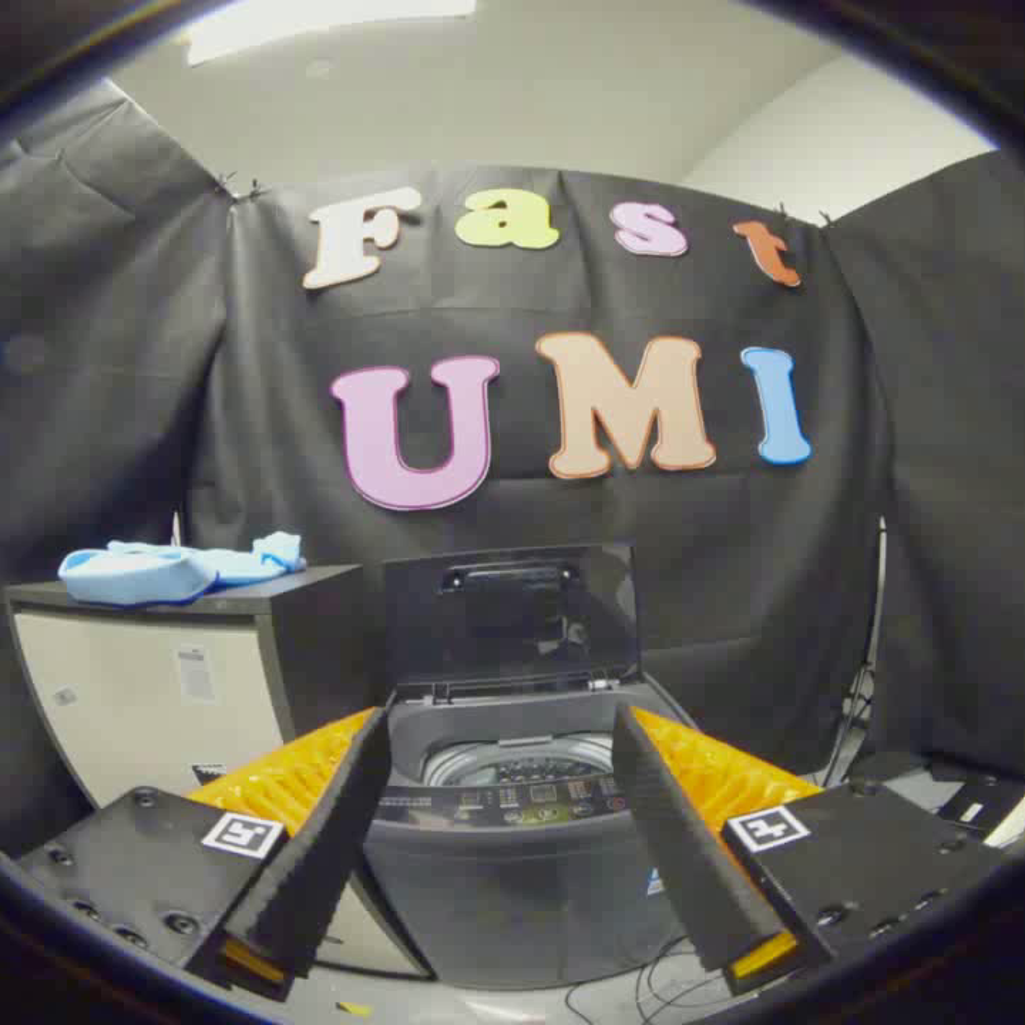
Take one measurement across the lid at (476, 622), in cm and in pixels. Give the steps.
True size ≈ 33.3 cm
Edges: (386, 628), (635, 614)
Size in pixels = √((635 - 386)² + (628 - 614)²) = 249 px
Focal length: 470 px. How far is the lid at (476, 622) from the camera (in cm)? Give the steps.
Distance = focal length · true size / size in pixels = 470 · 33.3 / 249 = 62.9 cm
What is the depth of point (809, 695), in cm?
82.6
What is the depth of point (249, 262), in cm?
72.5
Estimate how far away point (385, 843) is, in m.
0.298
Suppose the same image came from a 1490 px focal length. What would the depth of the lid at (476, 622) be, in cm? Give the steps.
Distance = focal length · true size / size in pixels = 1490 · 33.3 / 249 = 199.3 cm
